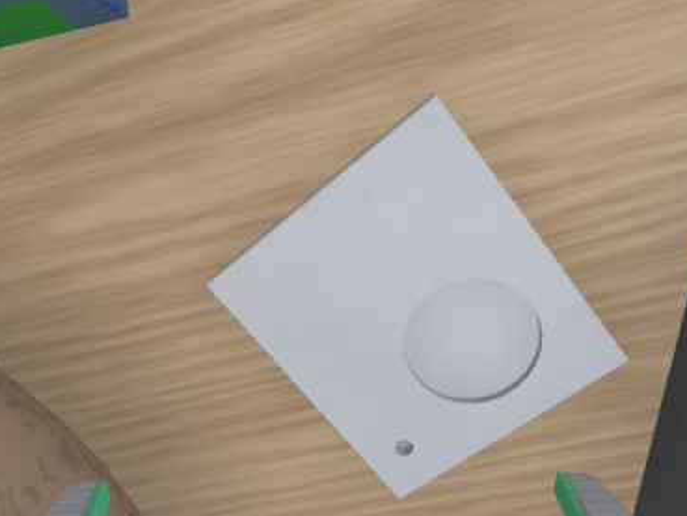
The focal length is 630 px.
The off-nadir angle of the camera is 16°.
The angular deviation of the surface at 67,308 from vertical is 90°.
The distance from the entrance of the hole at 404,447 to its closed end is 0.5 cm.
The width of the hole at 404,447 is 0.5 cm.
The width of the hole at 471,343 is 3.5 cm.
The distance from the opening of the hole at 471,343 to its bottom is 0.3 cm.
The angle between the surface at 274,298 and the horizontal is 0°.
